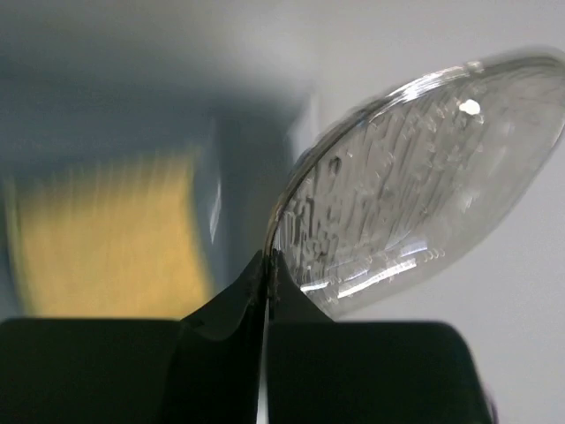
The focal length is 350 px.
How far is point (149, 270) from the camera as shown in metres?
0.414

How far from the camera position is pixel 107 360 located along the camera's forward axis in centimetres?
3.1

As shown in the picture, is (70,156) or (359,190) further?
(70,156)

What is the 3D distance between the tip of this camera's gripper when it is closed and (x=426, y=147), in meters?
0.095

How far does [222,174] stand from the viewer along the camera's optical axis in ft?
1.662

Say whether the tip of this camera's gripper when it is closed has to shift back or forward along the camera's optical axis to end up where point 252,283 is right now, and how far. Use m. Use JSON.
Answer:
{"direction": "back", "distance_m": 0.047}

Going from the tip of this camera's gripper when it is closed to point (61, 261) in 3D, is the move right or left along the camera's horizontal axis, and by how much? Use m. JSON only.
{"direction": "left", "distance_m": 0.204}

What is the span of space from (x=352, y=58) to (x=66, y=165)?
15.38 inches

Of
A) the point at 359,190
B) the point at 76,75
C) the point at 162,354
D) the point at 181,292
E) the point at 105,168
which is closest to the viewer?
the point at 162,354

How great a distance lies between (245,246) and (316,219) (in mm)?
363

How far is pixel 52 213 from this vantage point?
1.037 ft

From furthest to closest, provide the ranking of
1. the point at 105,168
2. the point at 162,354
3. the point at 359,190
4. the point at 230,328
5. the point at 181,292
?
the point at 181,292 > the point at 105,168 > the point at 359,190 > the point at 230,328 > the point at 162,354

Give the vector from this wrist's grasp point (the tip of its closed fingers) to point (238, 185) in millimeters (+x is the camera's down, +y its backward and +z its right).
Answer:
(-59, -352, -57)

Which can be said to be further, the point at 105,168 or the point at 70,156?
the point at 105,168

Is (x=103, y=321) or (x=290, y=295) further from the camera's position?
(x=290, y=295)

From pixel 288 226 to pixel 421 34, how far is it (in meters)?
0.427

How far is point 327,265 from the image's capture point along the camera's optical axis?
198mm

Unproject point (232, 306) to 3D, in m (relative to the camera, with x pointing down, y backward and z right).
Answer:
(0.022, -0.085, -0.012)

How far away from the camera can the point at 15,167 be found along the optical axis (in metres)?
0.297

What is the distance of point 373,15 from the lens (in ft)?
1.394

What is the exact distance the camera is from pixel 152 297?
0.417m

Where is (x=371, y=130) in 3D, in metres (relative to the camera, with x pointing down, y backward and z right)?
(-0.035, -0.141, 0.036)

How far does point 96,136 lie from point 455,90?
337 mm

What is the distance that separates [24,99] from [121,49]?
0.109m

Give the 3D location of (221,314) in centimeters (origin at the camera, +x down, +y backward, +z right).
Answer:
(2.3, -7.9, -1.4)

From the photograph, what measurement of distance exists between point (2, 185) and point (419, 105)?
1.077ft

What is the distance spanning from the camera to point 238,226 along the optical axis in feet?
1.683
